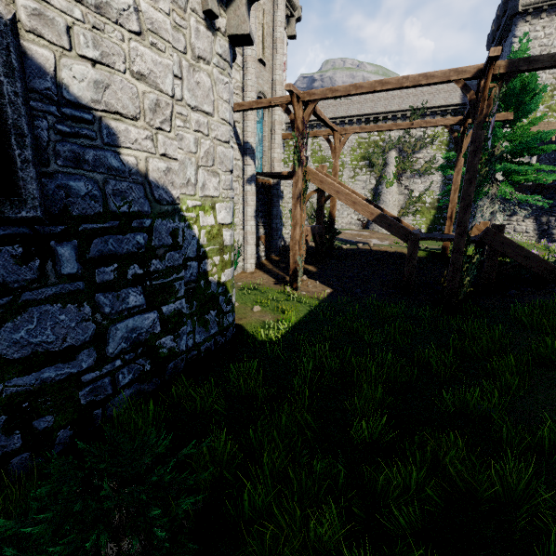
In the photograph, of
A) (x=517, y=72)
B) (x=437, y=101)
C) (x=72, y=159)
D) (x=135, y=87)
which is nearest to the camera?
(x=72, y=159)

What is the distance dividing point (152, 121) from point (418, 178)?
119 feet

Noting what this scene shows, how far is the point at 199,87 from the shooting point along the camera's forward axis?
5.96 metres

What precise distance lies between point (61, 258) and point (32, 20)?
2782 mm

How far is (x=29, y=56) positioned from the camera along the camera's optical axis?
11.3 ft

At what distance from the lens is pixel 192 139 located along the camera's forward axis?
5967 millimetres

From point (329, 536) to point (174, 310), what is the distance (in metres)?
4.46

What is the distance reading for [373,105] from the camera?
35069mm

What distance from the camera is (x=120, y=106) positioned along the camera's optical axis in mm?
4511

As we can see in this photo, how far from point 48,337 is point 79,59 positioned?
375 cm

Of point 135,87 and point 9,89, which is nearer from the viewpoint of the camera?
point 9,89

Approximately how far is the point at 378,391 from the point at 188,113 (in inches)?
250

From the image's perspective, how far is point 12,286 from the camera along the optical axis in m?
3.54

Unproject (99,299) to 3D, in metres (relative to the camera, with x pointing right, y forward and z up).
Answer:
(-2.77, 4.57, -0.34)

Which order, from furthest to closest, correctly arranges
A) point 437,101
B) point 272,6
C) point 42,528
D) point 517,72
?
point 437,101 > point 272,6 > point 517,72 > point 42,528

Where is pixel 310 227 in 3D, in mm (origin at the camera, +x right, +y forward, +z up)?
(1607, 15043, 2550)

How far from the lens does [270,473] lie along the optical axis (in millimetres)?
4040

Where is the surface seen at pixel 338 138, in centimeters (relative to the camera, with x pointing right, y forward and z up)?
(340, 1682, 784)

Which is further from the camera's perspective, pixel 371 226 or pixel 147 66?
pixel 371 226

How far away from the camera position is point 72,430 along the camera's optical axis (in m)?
4.41

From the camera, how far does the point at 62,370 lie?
13.7 ft

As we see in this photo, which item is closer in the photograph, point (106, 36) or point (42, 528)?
point (42, 528)

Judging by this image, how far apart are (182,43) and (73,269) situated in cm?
451
